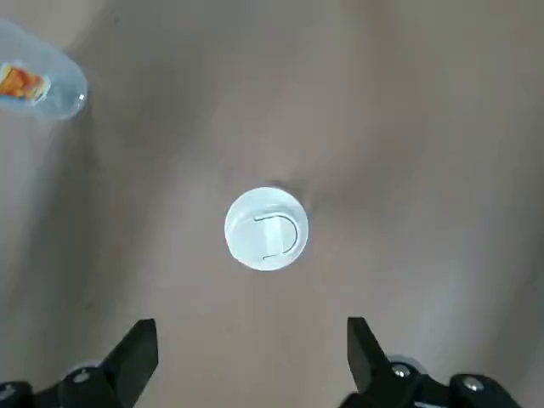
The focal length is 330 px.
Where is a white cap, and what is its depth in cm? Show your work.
Position in the image: (267, 220)
Opposite edges: (224, 229), (308, 229)
Size in the image = 308 - 224 = 84 px
True size: about 5.3 cm
Distance from the camera = focal length * true size / size in the image = 330 * 5.3 / 84 = 20.8 cm
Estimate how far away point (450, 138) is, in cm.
44.8
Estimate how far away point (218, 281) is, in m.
0.467
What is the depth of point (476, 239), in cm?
45.9
